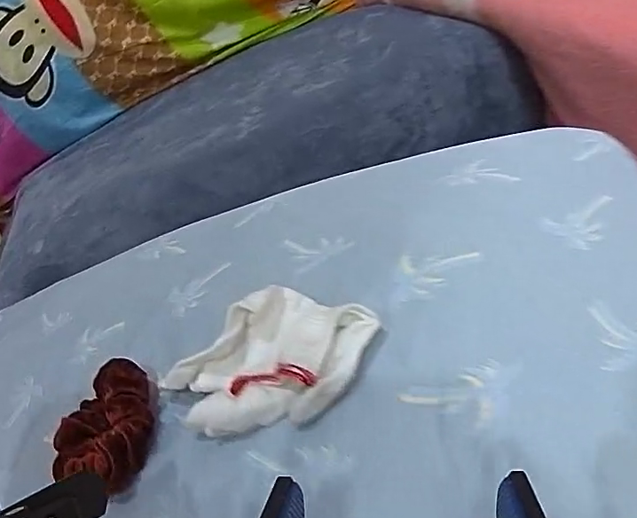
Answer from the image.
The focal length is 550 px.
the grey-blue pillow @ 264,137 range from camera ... 24.0 inches
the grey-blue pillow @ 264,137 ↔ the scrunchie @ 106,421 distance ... 15.5 inches
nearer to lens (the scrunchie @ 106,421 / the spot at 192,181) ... the scrunchie @ 106,421
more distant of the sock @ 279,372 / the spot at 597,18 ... the spot at 597,18
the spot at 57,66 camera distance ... 30.9 inches
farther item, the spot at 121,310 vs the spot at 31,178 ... the spot at 31,178
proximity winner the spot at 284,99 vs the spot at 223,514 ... the spot at 223,514
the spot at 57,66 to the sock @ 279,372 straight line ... 30.1 inches
